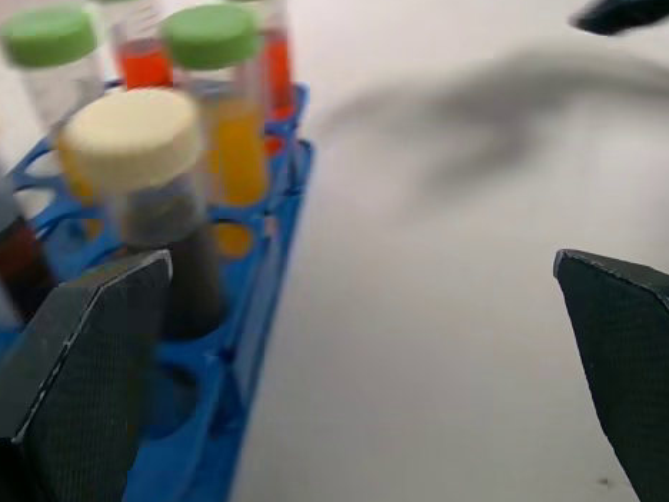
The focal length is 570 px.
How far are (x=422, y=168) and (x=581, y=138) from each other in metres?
0.10

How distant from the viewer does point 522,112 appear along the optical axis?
36.4 cm

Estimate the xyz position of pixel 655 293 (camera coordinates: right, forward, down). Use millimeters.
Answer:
(42, 76, 6)

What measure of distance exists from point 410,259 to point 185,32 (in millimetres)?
141

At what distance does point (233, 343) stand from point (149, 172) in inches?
2.70

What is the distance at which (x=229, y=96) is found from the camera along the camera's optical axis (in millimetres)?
209

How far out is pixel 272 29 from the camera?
258 millimetres

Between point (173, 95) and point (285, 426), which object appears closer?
point (173, 95)

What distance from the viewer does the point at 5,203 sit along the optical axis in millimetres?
176

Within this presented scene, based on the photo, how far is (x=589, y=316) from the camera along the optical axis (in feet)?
0.31

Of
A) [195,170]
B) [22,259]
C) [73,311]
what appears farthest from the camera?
[22,259]

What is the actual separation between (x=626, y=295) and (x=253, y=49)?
0.16 metres

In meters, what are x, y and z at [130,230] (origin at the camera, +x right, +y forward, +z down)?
(-0.056, 0.154, -0.006)

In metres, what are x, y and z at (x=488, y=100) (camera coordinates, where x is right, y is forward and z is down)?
(0.102, 0.377, -0.100)

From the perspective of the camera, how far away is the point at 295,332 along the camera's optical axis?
23.8 centimetres

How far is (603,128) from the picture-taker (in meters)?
0.35

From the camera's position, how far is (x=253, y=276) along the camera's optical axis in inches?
8.28

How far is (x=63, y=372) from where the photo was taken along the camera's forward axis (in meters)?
0.06

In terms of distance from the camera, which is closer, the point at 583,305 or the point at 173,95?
the point at 583,305

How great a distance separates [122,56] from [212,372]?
0.598 feet

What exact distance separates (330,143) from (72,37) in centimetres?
17.4

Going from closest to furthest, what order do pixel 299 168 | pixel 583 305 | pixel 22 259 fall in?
pixel 583 305
pixel 22 259
pixel 299 168

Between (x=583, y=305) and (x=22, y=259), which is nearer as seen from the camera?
(x=583, y=305)
